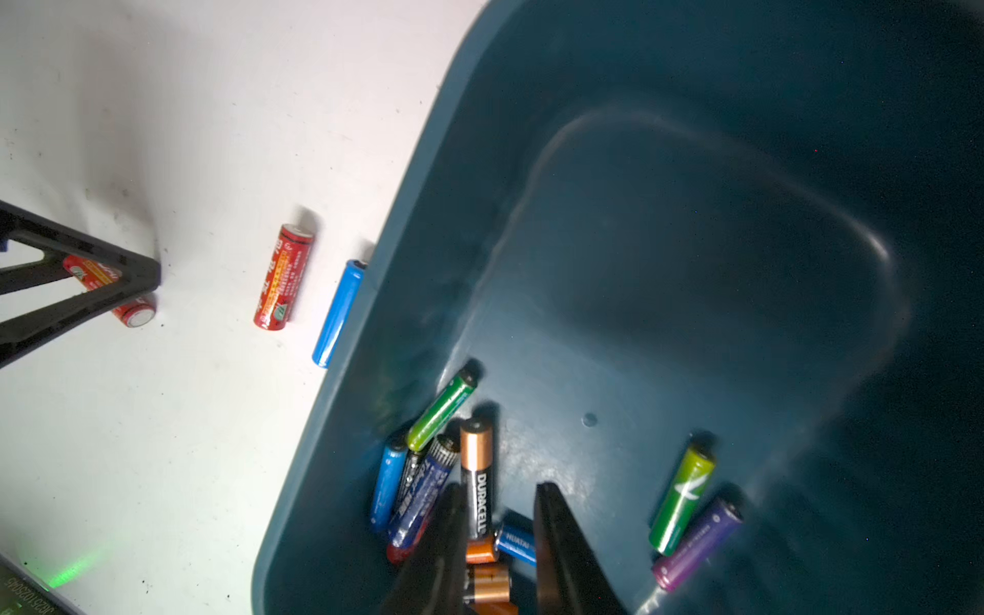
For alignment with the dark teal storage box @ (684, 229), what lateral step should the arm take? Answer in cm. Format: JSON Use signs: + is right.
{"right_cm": 7.0}
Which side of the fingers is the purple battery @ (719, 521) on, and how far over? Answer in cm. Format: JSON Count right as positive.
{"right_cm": 8.8}
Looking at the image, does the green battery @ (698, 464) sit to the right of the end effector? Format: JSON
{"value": true}
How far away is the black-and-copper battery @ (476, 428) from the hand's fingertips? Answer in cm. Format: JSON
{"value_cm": 5.4}
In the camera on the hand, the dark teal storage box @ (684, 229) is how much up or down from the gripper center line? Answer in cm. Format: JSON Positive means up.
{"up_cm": 5.5}
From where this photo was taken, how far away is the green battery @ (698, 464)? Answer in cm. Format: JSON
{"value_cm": 13.2}
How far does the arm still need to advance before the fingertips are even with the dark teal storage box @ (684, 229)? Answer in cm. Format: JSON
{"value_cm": 6.3}
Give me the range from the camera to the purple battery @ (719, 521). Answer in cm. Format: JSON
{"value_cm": 13.5}
